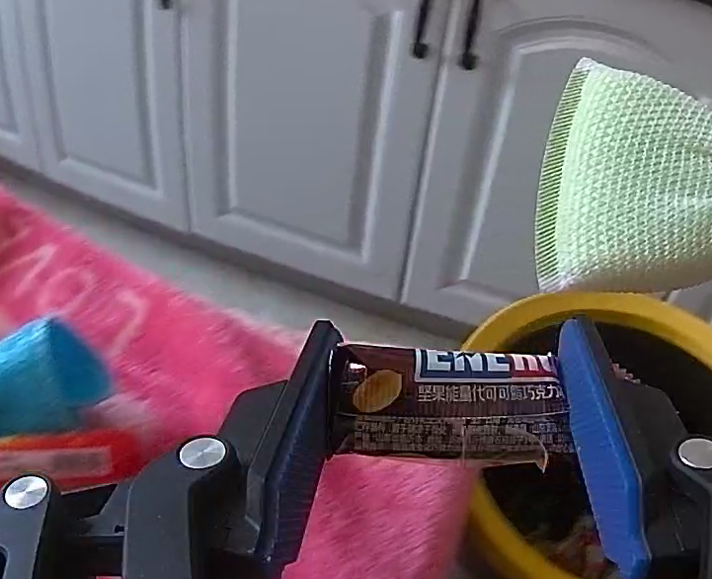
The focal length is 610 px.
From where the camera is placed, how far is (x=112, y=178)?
1.090m

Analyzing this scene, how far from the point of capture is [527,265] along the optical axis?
2.856 feet

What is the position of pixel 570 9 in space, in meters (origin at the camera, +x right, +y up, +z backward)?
(0.238, 0.313, -0.602)

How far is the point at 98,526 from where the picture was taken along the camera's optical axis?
7.6 centimetres

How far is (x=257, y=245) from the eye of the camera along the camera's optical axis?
3.459 ft

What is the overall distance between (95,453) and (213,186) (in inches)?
31.39

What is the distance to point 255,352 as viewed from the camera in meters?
0.335

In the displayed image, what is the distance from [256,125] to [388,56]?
25.0cm

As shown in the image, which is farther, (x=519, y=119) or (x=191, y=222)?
(x=191, y=222)

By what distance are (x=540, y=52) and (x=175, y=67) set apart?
54.7 cm

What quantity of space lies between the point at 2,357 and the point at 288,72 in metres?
0.646

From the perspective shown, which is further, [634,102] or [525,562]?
[525,562]

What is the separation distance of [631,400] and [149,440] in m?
0.258

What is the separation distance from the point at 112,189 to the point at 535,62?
82.9 centimetres

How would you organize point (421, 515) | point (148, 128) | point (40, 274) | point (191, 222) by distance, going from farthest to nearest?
point (191, 222) > point (148, 128) > point (40, 274) > point (421, 515)

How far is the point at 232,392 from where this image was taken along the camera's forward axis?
30.3 cm

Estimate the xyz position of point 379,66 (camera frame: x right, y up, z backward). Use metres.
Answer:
(0.027, 0.284, -0.744)

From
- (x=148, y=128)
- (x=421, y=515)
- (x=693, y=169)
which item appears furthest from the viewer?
(x=148, y=128)

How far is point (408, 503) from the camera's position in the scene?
28.0 cm

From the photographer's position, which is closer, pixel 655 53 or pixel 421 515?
pixel 421 515

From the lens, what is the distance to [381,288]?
1011 millimetres

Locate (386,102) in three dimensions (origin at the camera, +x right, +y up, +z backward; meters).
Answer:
(0.038, 0.246, -0.775)

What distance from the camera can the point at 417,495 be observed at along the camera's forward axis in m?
0.284
